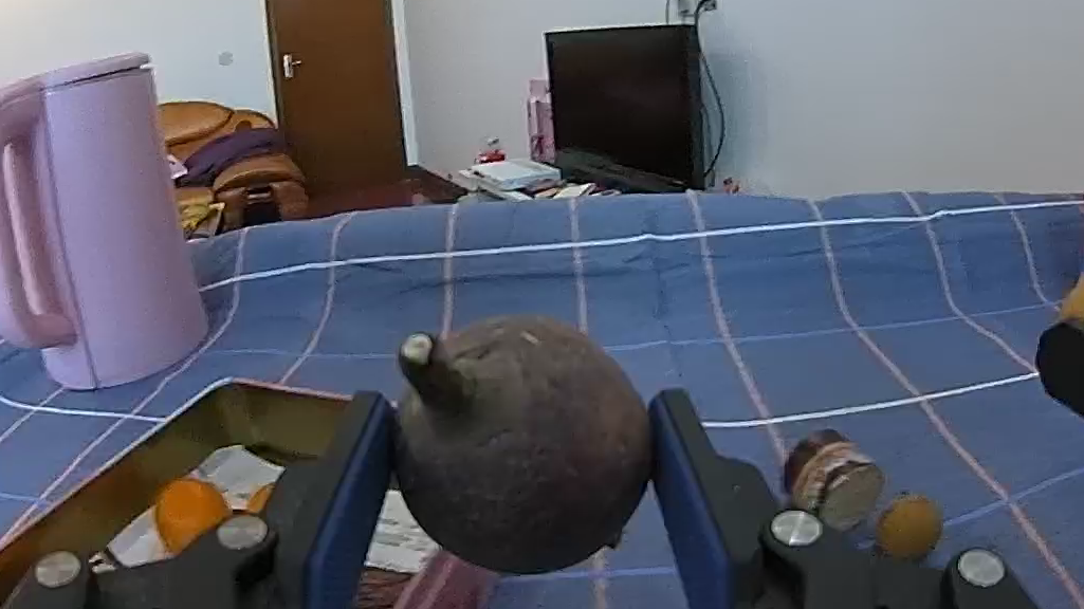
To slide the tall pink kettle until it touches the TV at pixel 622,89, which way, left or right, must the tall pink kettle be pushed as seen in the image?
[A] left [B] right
[B]
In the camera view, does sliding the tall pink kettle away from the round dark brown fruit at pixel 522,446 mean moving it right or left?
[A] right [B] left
[B]
